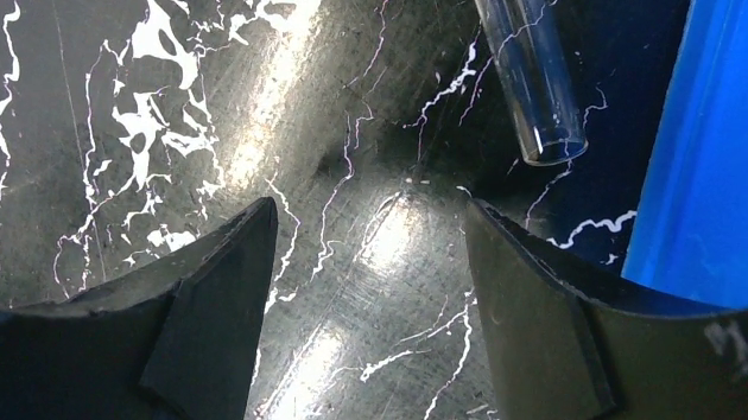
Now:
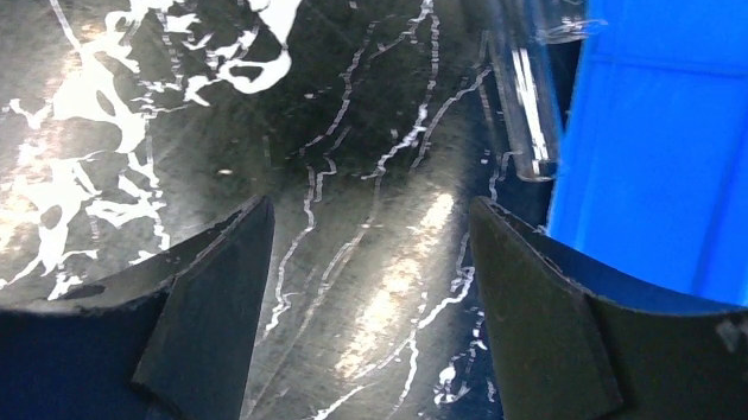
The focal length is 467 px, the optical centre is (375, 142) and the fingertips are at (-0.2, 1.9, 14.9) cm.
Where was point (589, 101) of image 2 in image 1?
[712, 21]
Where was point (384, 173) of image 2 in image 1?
[427, 122]
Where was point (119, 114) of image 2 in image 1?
[179, 53]
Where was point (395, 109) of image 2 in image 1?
[439, 49]
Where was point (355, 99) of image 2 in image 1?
[391, 36]
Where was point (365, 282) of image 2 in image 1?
[411, 239]
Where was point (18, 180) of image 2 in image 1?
[114, 110]
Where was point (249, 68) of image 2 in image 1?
[283, 5]
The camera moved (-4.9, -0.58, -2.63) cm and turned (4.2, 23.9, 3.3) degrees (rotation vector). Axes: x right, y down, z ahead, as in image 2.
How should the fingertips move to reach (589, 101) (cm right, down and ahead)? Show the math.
In image 1: (712, 21)
Lens distortion: small
With the camera's turn undone = (712, 21) rotated by (-4.2, -23.9, -3.3) degrees = (466, 64)
Disparity in x = 466 - 589 = -123 px
Pixels from centre = 466 - 375 = 91 px
Depth = (focal length × move right - pixels from centre × move ahead) / disparity = (467 × (-4.9) - 91 × (-2.63)) / (-123) = (-2288.3 - (-239.33)) / (-123) = -2048.97 / (-123) = 16.7 cm
Right of the camera = (x - centre x) × depth / focal length = (589 - 375) × 16.7 / 467 = 7.7 cm
Down from the camera = (y - centre y) × depth / focal length = (101 - 142) × 16.7 / 467 = -1.5 cm
Offset = (right, down, depth) - fingertips = (7.7, -1.5, 16.7) - (-0.2, 1.9, 14.9) = (7.9, -3.4, 1.8) cm
Would closing now pinch that exact spot? no
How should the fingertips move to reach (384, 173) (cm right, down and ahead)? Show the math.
In image 1: (427, 122)
Lens distortion: small
With the camera's turn undone = (427, 122) rotated by (-4.2, -23.9, -3.3) degrees = (227, 159)
Disparity in x = 227 - 384 = -157 px
Pixels from centre = 227 - 375 = -148 px
Depth = (focal length × move right - pixels from centre × move ahead) / disparity = (467 × (-4.9) - (-148) × (-2.63)) / (-157) = (-2288.3 - 389.24) / (-157) = -2677.54 / (-157) = 17.1 cm
Right of the camera = (x - centre x) × depth / focal length = (384 - 375) × 17.1 / 467 = 0.3 cm
Down from the camera = (y - centre y) × depth / focal length = (173 - 142) × 17.1 / 467 = 1.1 cm
Offset = (right, down, depth) - fingertips = (0.3, 1.1, 17.1) - (-0.2, 1.9, 14.9) = (0.5, -0.8, 2.2) cm
Would closing now pinch that exact spot? no
